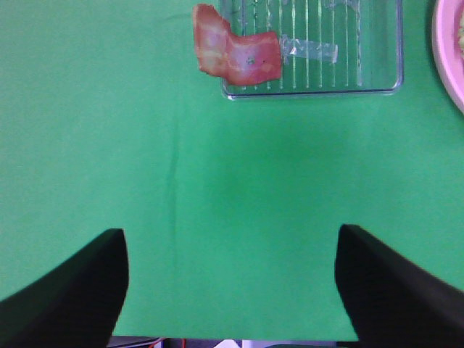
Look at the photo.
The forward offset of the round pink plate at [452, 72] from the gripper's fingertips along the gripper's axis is 18.2 centimeters.
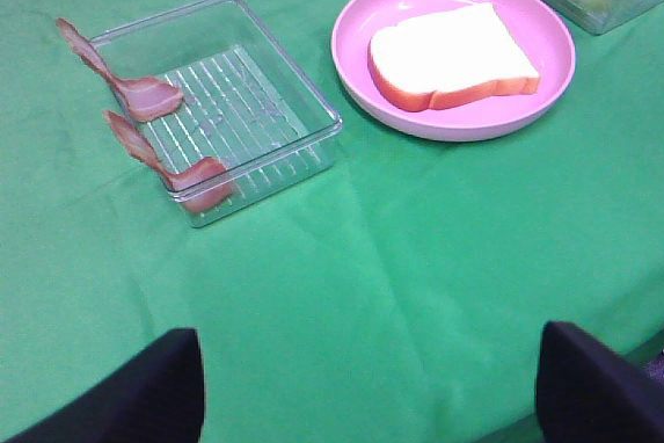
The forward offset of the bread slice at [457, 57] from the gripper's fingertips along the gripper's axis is 40.6 centimeters.
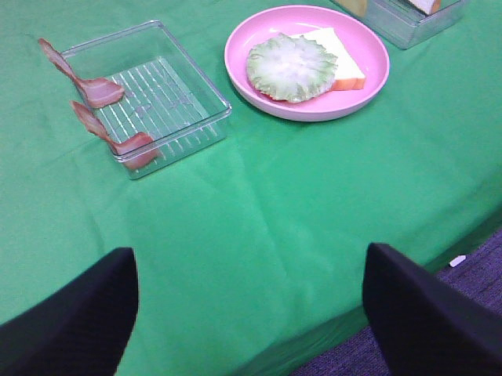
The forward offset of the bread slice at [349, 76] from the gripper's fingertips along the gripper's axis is 39.2 centimeters.
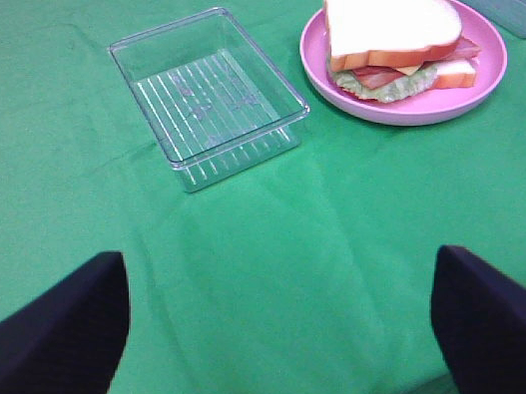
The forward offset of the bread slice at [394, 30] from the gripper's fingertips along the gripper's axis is 40.1 centimeters.
